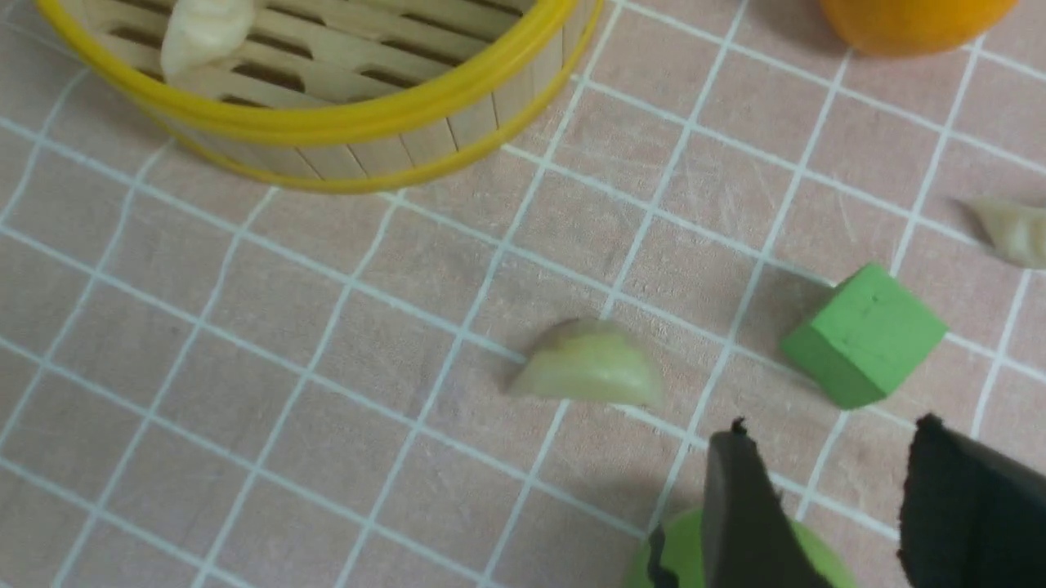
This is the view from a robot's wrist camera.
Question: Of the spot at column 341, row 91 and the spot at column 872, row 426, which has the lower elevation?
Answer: the spot at column 872, row 426

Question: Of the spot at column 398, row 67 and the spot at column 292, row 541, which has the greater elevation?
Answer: the spot at column 398, row 67

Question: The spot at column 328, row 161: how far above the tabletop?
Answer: around 3.6 cm

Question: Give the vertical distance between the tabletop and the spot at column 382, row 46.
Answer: around 3.1 cm

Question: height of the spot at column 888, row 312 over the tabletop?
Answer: around 3.5 cm

